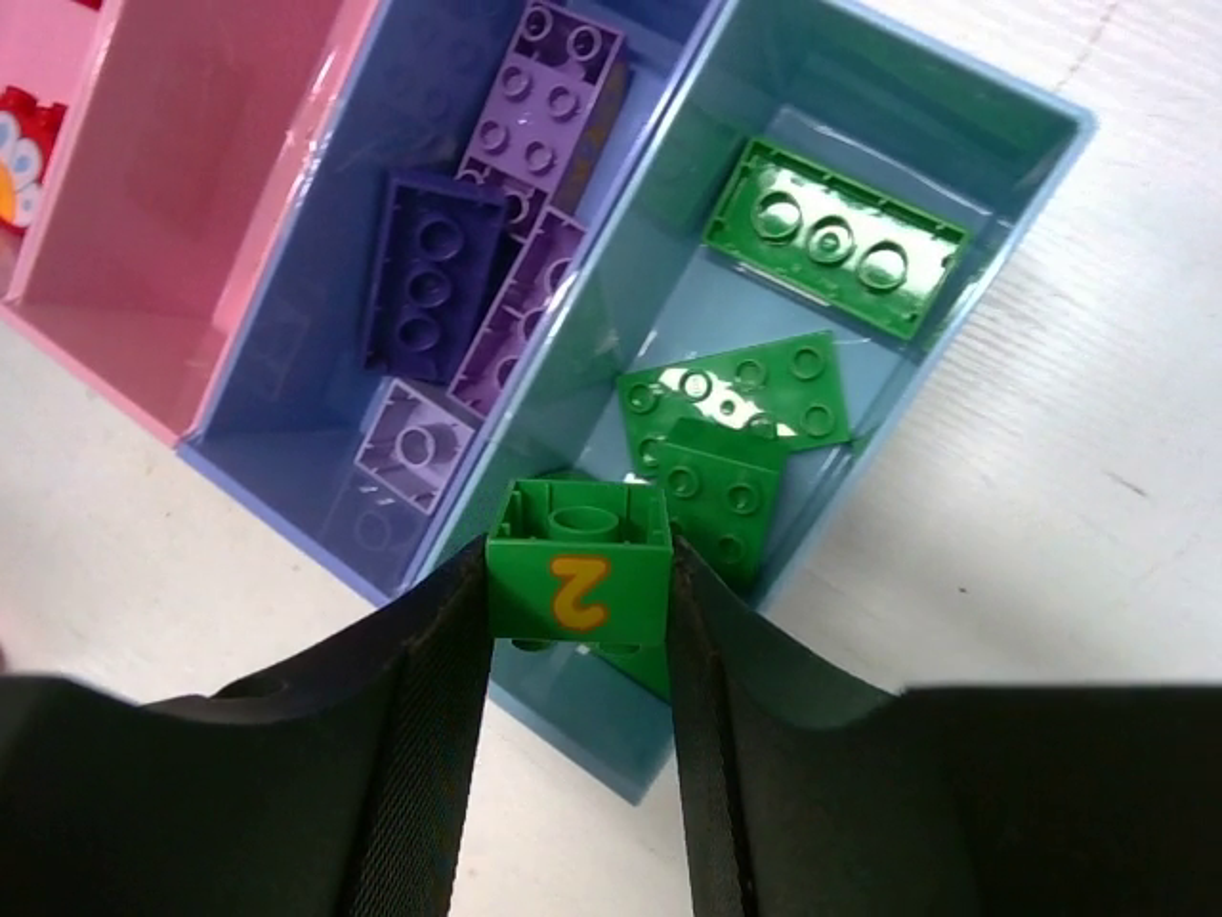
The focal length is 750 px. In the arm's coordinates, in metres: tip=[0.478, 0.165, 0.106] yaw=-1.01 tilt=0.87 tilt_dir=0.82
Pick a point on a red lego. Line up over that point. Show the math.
Red lego: at (31, 125)
Going straight down, the gripper lands at: (579, 552)
Gap right in the picture ≈ -0.218 m
Gap up in the picture ≈ 0.126 m
Picture right, in the arm's axes = (cos(yaw), sin(yaw)) = (cos(-1.01), sin(-1.01)) = (0.532, -0.847)
Picture up, in the arm's axes = (-sin(yaw), cos(yaw)) = (0.847, 0.532)
Move = gap right · picture right + gap up · picture up = -0.218 · (0.532, -0.847) + 0.126 · (0.847, 0.532) = (-0.009, 0.252) m
New position = tip + move = (0.478, 0.165) + (-0.009, 0.252) = (0.469, 0.417) m
Distance to move = √((-0.009)² + 0.252²) = 0.252 m
Lined up already (within 0.02 m)? 0.252 ≥ 0.02, so no
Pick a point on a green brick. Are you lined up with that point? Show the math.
Green brick: at (842, 243)
Going straight down, the gripper lands at: (579, 552)
Gap right in the picture ≈ 0.049 m
Gap up in the picture ≈ 0.076 m
Picture right, in the arm's axes = (cos(yaw), sin(yaw)) = (cos(-1.01), sin(-1.01)) = (0.532, -0.847)
Picture up, in the arm's axes = (-sin(yaw), cos(yaw)) = (0.847, 0.532)
Move = gap right · picture right + gap up · picture up = 0.049 · (0.532, -0.847) + 0.076 · (0.847, 0.532) = (0.090, -0.001) m
New position = tip + move = (0.478, 0.165) + (0.090, -0.001) = (0.568, 0.164) m
Distance to move = √(0.090² + (-0.001)²) = 0.090 m
Lined up (within 0.02 m)? 0.090 ≥ 0.02, so no
